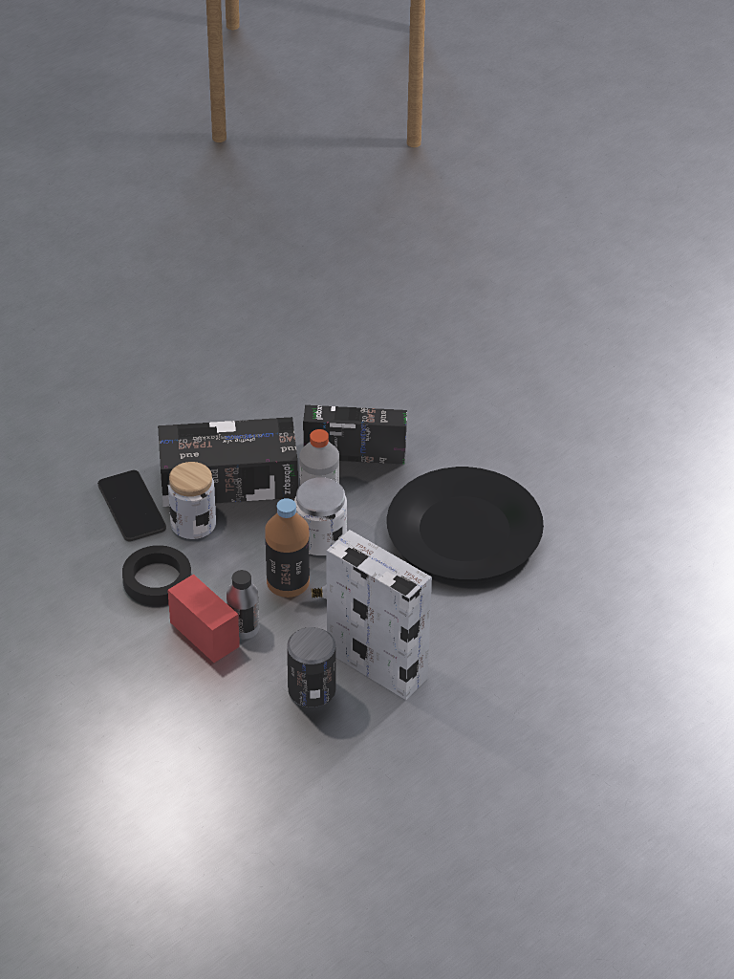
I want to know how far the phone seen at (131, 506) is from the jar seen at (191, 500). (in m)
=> 0.16 m.
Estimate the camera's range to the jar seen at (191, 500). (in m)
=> 3.94 m.
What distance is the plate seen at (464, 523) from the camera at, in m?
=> 4.03 m.
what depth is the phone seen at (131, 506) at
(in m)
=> 4.05 m.
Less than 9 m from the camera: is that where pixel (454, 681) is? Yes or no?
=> Yes.
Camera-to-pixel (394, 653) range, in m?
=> 3.71 m.
